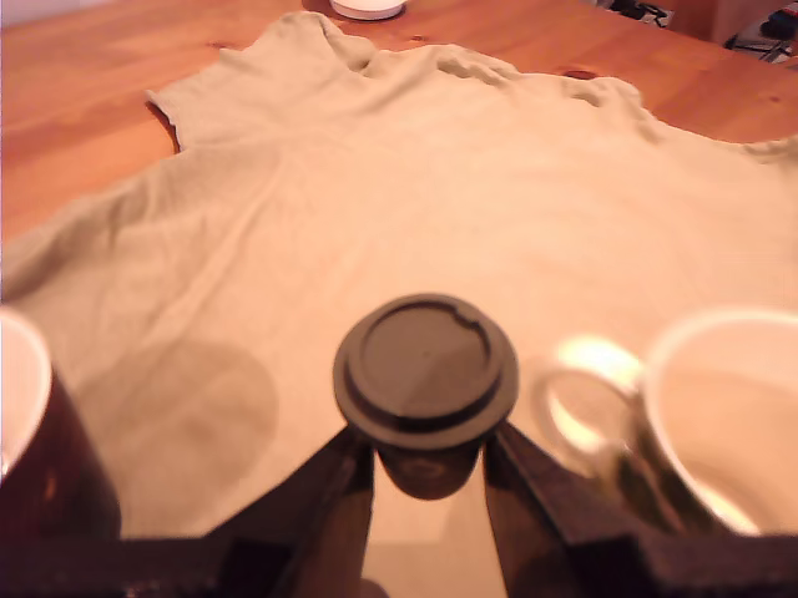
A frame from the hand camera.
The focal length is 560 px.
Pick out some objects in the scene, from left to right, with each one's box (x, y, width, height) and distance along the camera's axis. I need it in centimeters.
- dark red mug: [0, 306, 121, 233]; 14.7 cm
- beige t-shirt: [2, 12, 796, 586]; 26.2 cm
- white mug: [532, 310, 266, 224]; 19.7 cm

